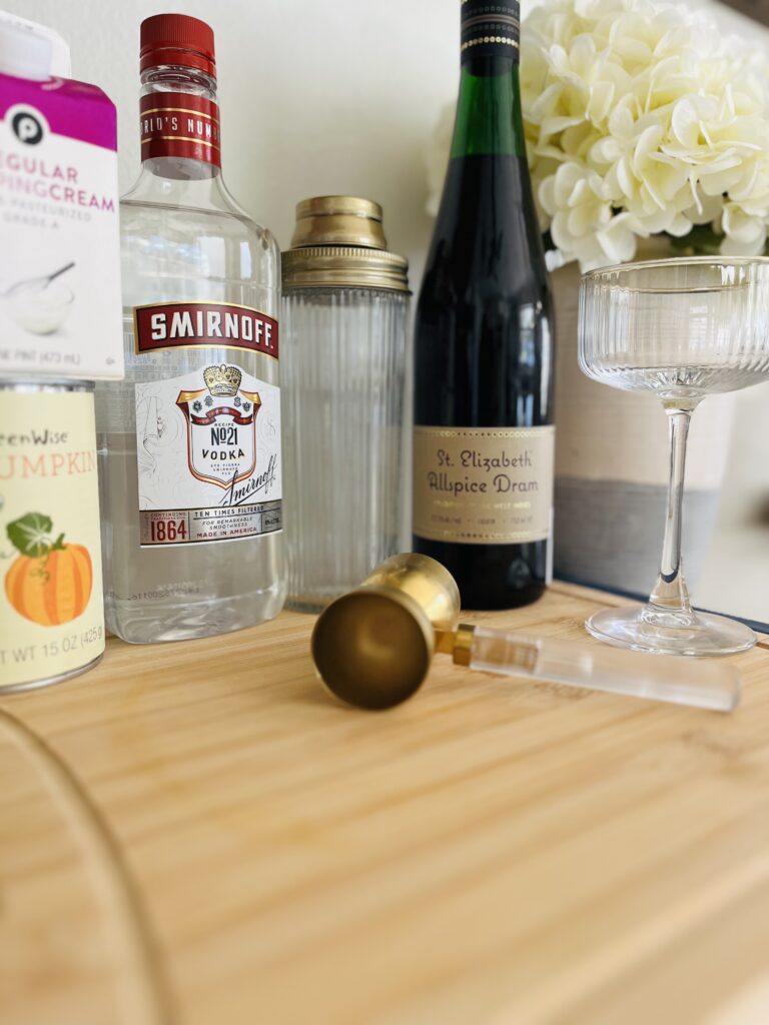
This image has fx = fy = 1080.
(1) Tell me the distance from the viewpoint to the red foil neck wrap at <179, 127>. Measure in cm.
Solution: 46
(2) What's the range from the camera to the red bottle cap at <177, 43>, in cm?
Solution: 44
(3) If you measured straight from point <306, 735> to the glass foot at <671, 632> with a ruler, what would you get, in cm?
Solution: 19
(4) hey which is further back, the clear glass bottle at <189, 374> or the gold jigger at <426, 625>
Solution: clear glass bottle
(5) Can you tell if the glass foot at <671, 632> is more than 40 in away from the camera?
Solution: no
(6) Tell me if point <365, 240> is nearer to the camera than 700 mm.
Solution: yes
